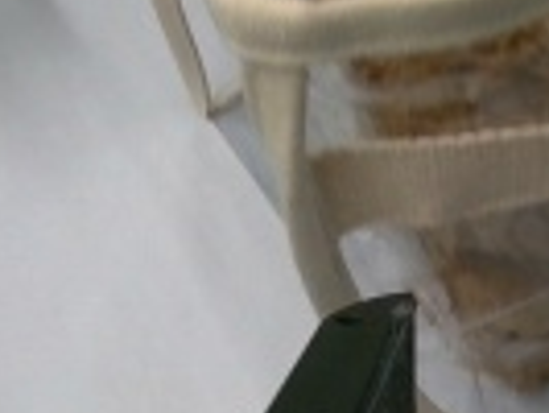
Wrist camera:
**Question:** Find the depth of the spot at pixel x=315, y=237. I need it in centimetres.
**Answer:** ~17 cm

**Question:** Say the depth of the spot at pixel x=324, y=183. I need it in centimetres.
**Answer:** ~17 cm

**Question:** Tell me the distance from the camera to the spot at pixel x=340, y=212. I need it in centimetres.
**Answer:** ~17 cm

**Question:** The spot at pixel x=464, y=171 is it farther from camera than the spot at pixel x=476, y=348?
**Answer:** no

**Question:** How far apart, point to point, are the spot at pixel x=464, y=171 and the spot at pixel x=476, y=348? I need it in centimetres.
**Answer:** ~11 cm

